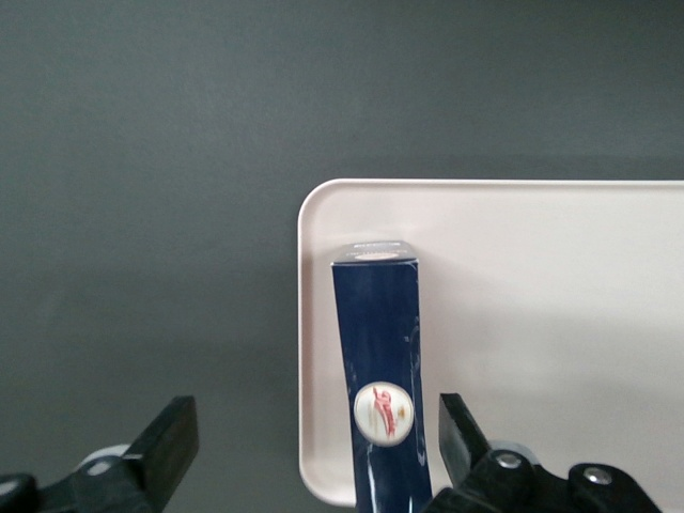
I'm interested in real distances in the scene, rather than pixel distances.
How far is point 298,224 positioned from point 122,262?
0.166 m

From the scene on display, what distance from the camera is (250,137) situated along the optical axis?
1.166ft

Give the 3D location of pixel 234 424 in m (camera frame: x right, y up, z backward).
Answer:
(-0.103, -0.152, -0.385)

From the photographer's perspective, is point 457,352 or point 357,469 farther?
point 457,352

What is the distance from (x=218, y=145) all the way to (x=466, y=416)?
31.1 centimetres

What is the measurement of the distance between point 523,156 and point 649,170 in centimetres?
10.2

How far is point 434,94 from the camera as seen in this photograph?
0.343m

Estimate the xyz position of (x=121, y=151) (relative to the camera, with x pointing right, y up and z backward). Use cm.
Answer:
(-19.6, 9.7, -36.2)

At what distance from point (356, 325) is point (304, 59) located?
0.238 m

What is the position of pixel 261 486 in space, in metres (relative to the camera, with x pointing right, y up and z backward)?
(-0.079, -0.212, -0.389)

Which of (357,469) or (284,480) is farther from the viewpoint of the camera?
(284,480)

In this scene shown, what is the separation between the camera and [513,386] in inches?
14.38

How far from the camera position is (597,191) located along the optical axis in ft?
1.123

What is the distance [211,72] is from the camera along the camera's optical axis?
13.78 inches

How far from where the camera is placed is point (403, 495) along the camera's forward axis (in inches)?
9.11

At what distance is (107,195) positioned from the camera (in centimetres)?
36.7

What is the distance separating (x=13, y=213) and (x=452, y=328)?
1.340ft

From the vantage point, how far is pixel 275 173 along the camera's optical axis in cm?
35.8

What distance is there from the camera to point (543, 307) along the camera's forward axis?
1.167 feet

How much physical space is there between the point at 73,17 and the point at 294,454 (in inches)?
16.89

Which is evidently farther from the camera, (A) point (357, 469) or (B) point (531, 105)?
(B) point (531, 105)
